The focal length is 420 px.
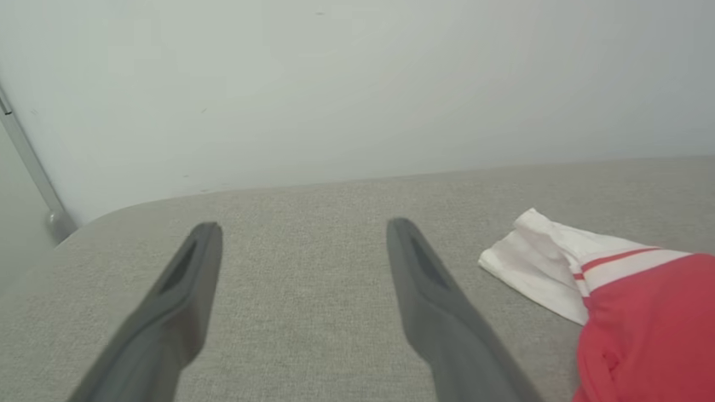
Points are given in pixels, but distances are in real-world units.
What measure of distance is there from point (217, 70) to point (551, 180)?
48.4 centimetres

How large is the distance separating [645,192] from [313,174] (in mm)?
457

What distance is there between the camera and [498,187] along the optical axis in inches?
16.38

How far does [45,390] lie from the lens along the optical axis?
25.0 centimetres

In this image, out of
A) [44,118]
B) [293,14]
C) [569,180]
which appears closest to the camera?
[569,180]

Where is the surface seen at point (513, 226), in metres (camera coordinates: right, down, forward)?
(0.127, 0.020, 0.347)

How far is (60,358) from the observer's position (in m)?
0.273

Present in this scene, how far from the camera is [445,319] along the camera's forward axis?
7.6cm

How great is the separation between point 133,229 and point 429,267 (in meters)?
0.433

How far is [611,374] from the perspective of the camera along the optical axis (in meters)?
0.207

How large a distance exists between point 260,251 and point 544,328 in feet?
0.733

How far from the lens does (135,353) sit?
6.8 centimetres

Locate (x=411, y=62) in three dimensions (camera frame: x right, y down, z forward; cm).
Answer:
(7.7, -19.7, 59.8)

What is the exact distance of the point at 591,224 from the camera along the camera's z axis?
33.6 centimetres

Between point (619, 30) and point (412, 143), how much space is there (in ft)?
1.006

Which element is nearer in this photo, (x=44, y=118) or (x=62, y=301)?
(x=62, y=301)

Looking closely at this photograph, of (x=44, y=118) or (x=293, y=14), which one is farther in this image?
(x=44, y=118)

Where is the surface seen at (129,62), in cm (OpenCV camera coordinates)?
(-35.4, -21.7, 62.1)

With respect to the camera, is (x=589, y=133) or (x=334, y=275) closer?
(x=334, y=275)

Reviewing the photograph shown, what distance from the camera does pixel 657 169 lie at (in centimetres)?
41.1

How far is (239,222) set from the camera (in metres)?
0.410

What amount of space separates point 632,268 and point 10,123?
88.2 cm

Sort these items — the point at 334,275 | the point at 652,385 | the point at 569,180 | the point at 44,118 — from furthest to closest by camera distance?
1. the point at 44,118
2. the point at 569,180
3. the point at 334,275
4. the point at 652,385
